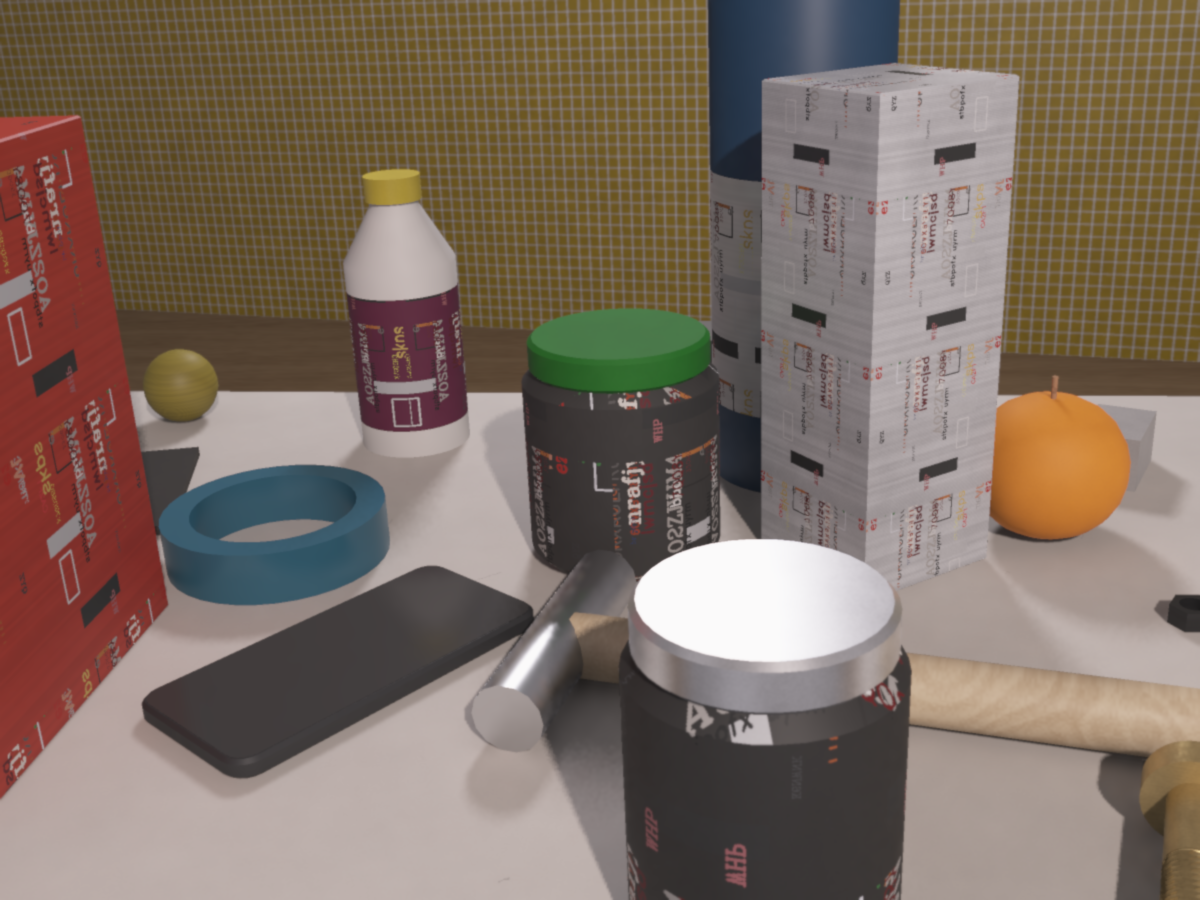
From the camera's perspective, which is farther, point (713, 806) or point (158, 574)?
point (158, 574)

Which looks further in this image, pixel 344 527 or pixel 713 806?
pixel 344 527

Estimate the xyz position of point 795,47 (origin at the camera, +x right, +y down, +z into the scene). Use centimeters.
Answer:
(8.5, -17.6, 59.6)

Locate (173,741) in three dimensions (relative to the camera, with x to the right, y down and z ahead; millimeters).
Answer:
(-155, 106, 496)

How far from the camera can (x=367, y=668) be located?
0.52m

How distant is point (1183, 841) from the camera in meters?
0.39

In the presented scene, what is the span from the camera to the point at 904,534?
570mm

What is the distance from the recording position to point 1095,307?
3.45m

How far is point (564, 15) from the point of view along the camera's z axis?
141.05 inches

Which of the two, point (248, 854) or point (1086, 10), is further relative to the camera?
point (1086, 10)

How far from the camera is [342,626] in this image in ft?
1.82

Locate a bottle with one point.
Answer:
(405,324)

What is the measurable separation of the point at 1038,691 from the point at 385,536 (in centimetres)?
30.4

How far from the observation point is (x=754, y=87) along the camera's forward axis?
0.61m

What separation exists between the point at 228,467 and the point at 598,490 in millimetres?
263

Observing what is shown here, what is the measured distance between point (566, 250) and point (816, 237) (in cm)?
332.0

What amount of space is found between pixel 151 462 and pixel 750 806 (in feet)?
1.65

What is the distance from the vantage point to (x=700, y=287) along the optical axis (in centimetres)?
374.5

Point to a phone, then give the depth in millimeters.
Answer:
[333,669], 522 millimeters
